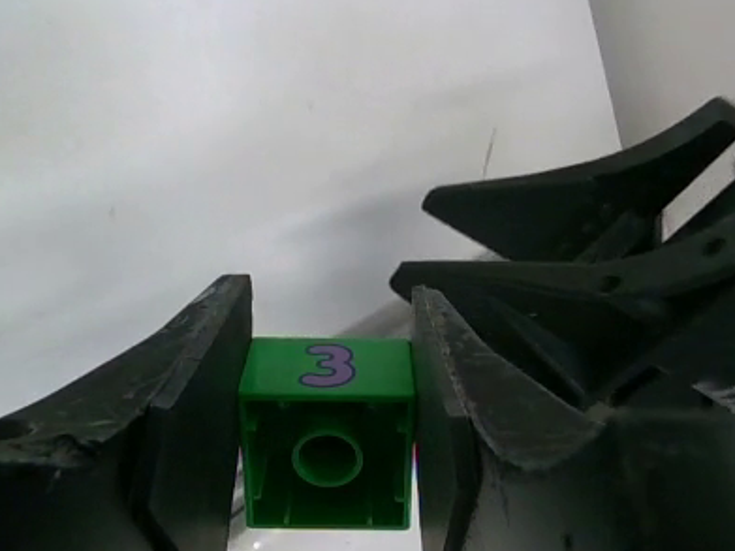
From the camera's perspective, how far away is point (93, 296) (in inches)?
13.41

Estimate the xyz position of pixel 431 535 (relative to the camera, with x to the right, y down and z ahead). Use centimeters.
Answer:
(1.0, 3.9, 11.5)

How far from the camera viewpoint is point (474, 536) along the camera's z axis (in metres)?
0.077

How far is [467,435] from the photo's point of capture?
0.080m

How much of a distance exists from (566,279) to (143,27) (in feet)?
0.820

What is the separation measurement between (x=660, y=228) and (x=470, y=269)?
0.293ft

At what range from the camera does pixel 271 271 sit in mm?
415

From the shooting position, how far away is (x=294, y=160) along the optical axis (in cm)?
43.1

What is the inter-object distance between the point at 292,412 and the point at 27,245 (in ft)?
0.756

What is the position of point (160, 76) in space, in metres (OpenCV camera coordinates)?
(-0.105, -0.102, 0.369)

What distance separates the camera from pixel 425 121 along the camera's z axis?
0.518 meters

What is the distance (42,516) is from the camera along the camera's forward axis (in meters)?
0.054

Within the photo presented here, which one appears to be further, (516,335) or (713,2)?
(713,2)

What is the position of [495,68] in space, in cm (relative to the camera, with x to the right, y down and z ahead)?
(10.3, -16.6, 58.4)

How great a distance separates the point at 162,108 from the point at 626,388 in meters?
0.256

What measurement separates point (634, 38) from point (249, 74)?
1.609 ft

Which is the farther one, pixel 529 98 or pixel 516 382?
pixel 529 98

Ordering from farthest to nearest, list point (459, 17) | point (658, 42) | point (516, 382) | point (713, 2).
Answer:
point (658, 42) > point (713, 2) > point (459, 17) > point (516, 382)

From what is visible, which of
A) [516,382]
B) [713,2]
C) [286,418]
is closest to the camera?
[516,382]

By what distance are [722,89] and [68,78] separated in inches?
24.05

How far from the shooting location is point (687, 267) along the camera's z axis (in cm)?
21.5

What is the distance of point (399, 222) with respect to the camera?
19.43 inches

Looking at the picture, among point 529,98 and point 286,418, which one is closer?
point 286,418
